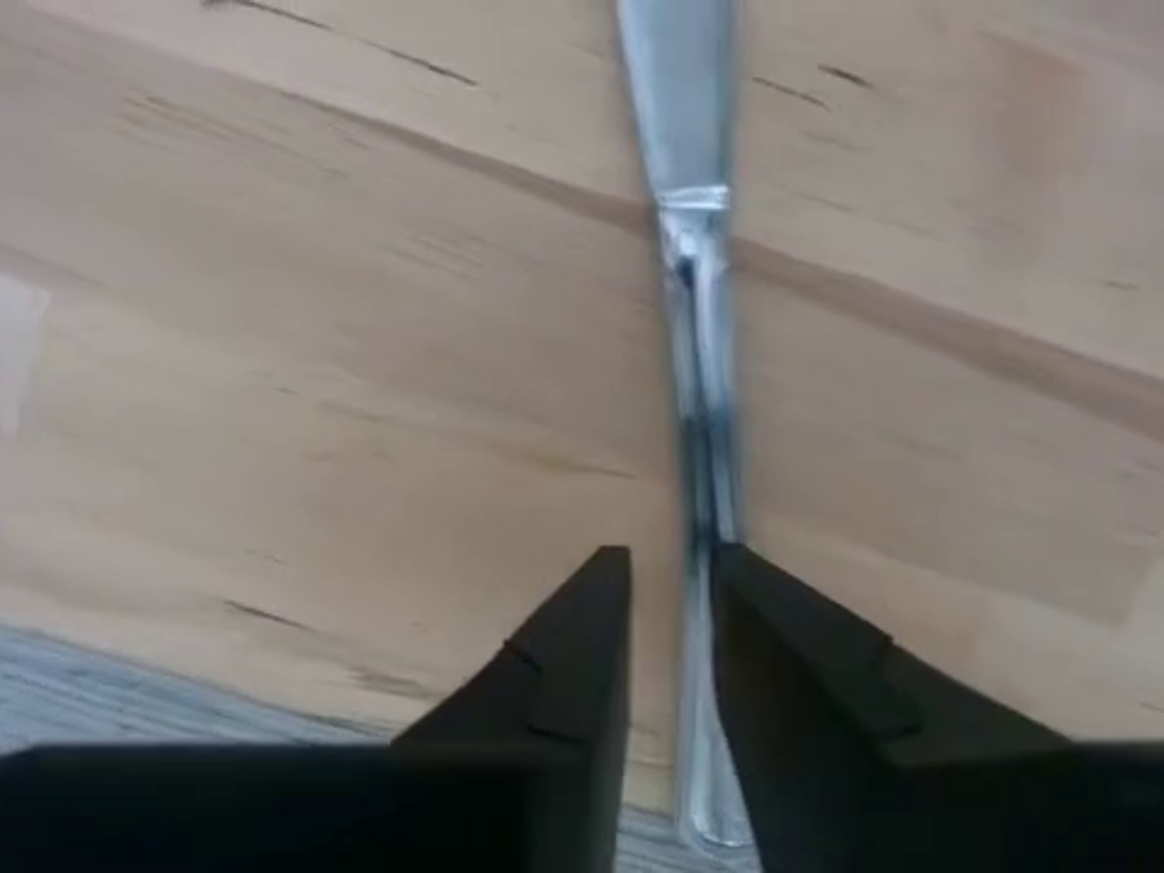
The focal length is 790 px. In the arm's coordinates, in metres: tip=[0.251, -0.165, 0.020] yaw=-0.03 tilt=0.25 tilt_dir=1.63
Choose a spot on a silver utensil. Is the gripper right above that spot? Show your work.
Silver utensil: pixel (694, 364)
Spot straight below the gripper: (651, 529)
Offset right in the image ≈ 0.007 m
Offset up in the image ≈ 0.028 m
Image right, in the arm's axes = (cos(yaw), sin(yaw)) = (cos(-0.03), sin(-0.03)) = (1.000, -0.030)
Image up, in the arm's axes = (-sin(yaw), cos(yaw)) = (0.030, 1.000)
Move = offset right × image right + offset up × image up = 0.007 × (1.000, -0.030) + 0.028 × (0.030, 1.000) = (0.008, 0.028) m
Target = tip + move = (0.251, -0.165) + (0.008, 0.028) = (0.259, -0.137) m
Distance to move = √(0.008² + 0.028²) = 0.029 m
Lined up (within 0.02 m)? 0.029 ≥ 0.02, so no
